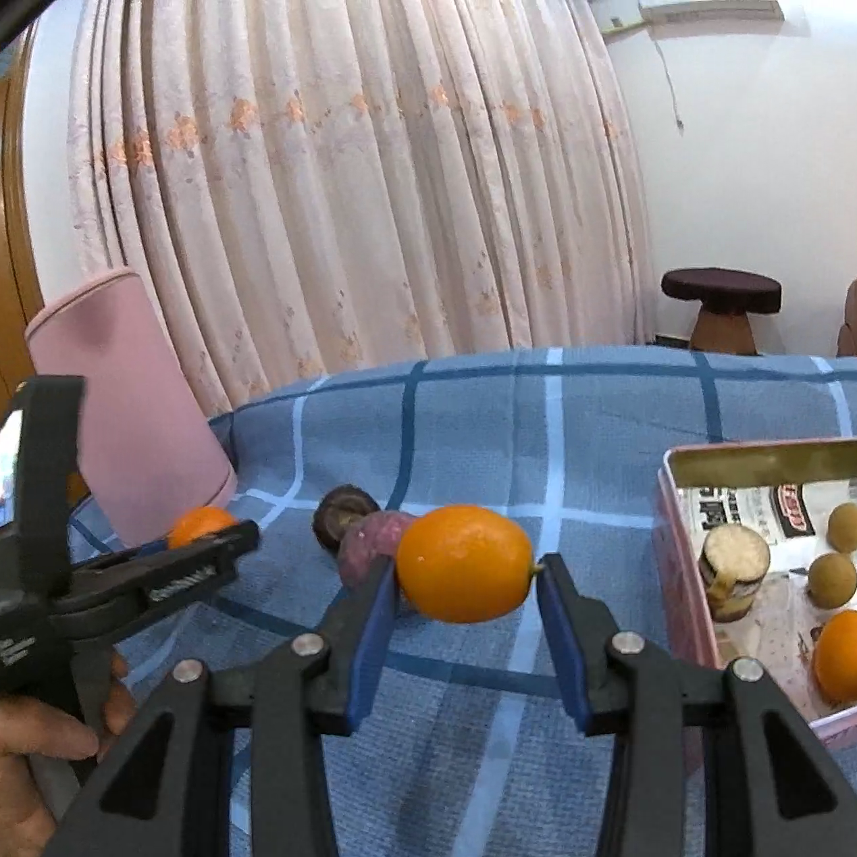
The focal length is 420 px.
The small orange fruit at 463,561 width? -> Best guess: 3.7 centimeters.
